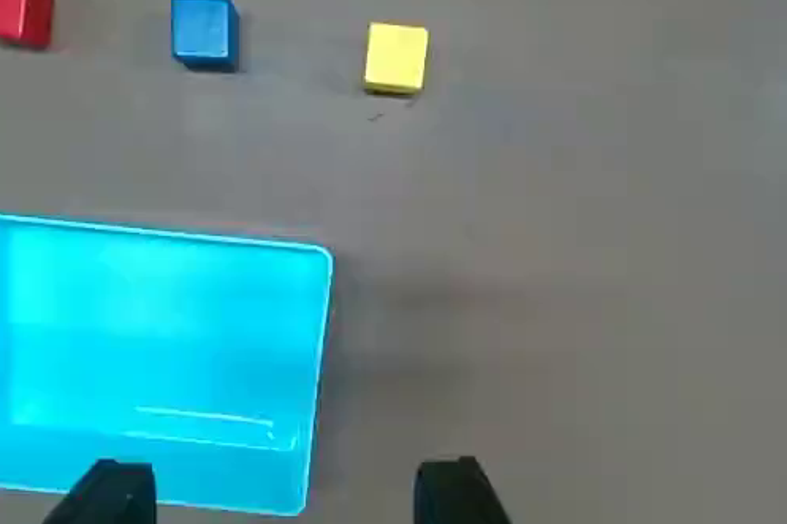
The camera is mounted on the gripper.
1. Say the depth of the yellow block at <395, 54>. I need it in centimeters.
Estimated at 51.3 cm.
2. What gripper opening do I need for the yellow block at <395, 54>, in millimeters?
49 mm wide.
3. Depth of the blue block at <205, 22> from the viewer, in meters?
It's about 0.509 m away.
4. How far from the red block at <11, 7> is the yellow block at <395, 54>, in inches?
They're about 12.6 in apart.
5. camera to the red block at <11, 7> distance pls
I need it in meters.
Close to 0.505 m.
